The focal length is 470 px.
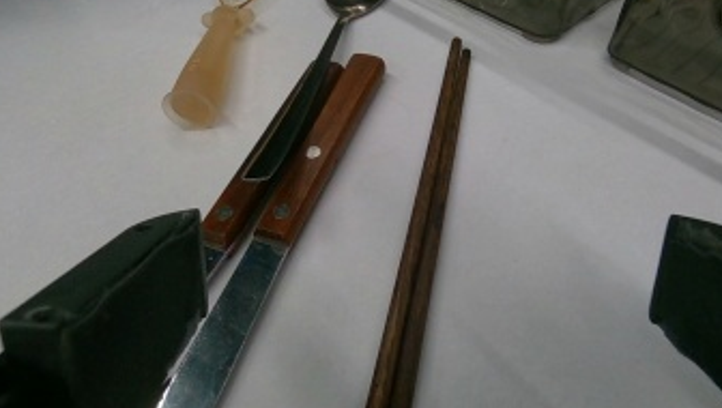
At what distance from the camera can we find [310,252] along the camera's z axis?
15.6cm

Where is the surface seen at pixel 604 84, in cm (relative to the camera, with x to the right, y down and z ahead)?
(10.3, -5.1, 19.2)

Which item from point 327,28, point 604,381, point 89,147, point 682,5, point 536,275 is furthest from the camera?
point 327,28

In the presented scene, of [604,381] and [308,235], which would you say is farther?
[308,235]

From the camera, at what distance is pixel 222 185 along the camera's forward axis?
0.582 ft

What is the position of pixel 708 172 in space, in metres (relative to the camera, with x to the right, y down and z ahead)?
(0.123, -0.011, 0.159)

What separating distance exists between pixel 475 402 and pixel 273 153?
9.6 centimetres

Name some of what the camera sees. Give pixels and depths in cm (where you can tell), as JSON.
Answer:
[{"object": "brown chopsticks", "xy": [420, 224], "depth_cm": 15.5}, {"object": "wood-handled knives", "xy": [284, 177]}]

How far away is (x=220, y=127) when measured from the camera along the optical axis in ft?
0.649

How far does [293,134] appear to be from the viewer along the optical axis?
163 mm

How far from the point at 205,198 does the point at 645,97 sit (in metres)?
0.179

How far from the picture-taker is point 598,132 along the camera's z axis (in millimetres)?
176

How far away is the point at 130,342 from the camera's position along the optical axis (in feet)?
0.207

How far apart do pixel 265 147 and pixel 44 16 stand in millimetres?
211

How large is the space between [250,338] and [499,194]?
0.095 metres

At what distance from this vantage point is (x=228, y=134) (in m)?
0.195

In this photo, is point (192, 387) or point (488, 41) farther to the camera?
point (488, 41)

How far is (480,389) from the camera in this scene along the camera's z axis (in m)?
0.124
